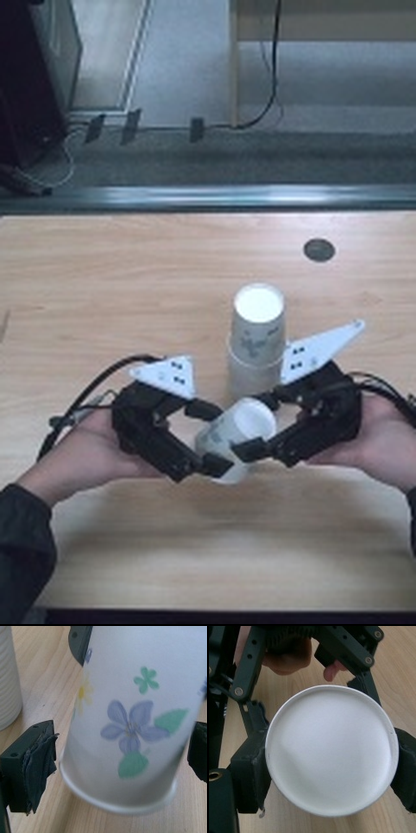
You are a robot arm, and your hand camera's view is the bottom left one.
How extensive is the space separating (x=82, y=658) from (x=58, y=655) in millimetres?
158

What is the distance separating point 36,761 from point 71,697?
0.14 meters

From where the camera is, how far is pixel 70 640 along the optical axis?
8.9cm

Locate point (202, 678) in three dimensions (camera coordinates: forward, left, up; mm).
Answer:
(71, -38, 20)

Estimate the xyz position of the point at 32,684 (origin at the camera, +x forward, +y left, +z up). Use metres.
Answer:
(0.199, 0.076, 0.049)

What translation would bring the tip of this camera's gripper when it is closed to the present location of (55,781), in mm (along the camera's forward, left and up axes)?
(43, 50, -37)

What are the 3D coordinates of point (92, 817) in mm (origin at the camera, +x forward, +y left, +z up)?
(150, 9, -70)

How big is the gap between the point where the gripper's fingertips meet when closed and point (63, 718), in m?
0.09

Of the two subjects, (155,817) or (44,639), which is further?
(44,639)

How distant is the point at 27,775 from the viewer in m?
0.06

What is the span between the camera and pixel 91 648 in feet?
0.26

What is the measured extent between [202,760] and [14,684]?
0.461 feet

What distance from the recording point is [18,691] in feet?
0.54

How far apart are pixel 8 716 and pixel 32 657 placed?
3.69 inches

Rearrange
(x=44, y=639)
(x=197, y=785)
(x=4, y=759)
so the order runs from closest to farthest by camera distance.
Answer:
(x=4, y=759), (x=197, y=785), (x=44, y=639)

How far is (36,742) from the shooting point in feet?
0.23

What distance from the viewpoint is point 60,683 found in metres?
0.21

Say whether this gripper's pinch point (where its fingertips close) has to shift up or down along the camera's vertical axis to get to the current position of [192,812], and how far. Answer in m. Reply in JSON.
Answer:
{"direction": "down", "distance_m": 0.072}

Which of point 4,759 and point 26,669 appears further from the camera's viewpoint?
point 26,669

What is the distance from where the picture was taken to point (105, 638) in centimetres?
7.2

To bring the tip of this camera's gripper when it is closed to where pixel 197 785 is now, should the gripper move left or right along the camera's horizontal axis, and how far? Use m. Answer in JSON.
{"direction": "right", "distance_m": 0.086}

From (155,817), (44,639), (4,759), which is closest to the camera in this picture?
(4,759)

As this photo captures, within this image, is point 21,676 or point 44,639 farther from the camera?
point 44,639

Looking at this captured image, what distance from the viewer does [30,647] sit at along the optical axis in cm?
22.5

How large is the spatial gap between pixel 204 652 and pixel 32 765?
0.241 feet

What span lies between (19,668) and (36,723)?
73 millimetres

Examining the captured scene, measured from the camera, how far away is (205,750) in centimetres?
7.9
